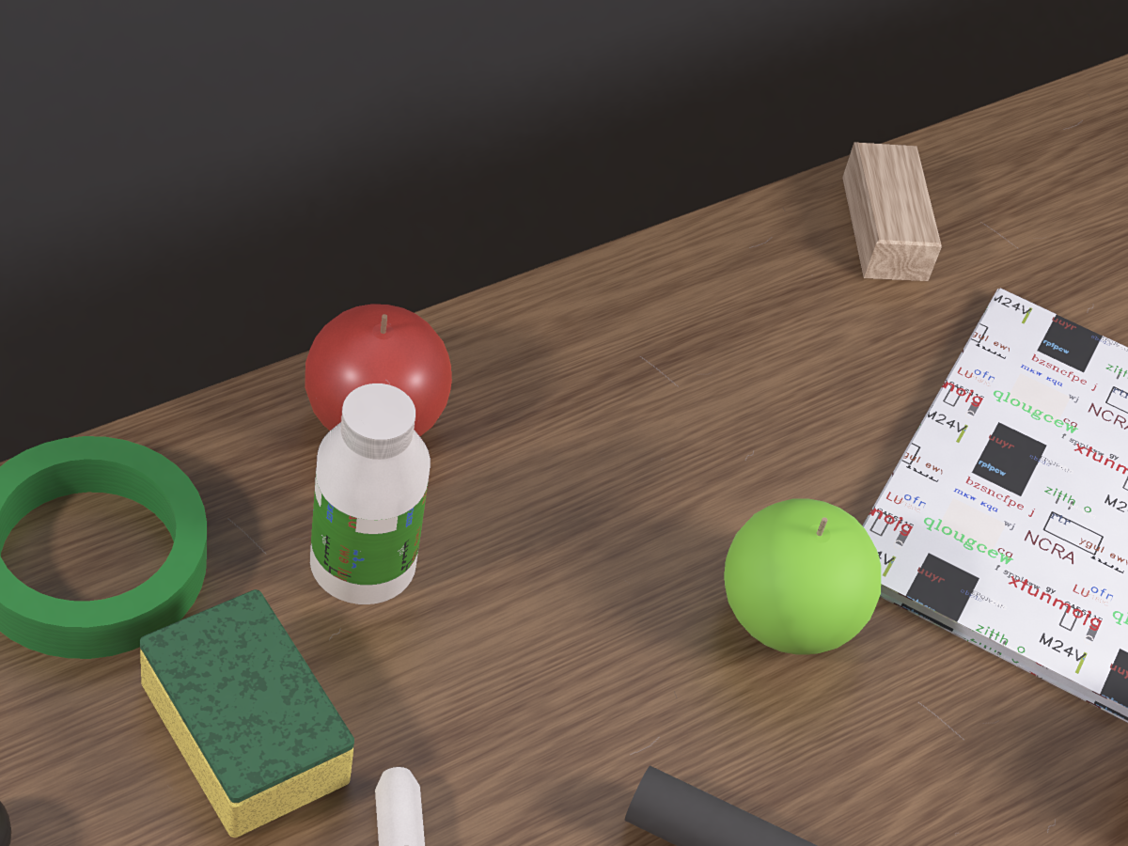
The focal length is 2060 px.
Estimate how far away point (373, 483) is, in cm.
85.4
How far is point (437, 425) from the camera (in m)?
0.984
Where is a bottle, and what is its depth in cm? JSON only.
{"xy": [369, 497], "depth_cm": 85.6}
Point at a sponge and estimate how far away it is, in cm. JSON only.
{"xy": [245, 712], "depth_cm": 83.0}
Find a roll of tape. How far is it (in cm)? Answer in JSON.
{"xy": [127, 609], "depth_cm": 86.6}
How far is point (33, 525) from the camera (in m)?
0.916
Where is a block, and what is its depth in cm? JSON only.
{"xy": [891, 211], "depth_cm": 108.0}
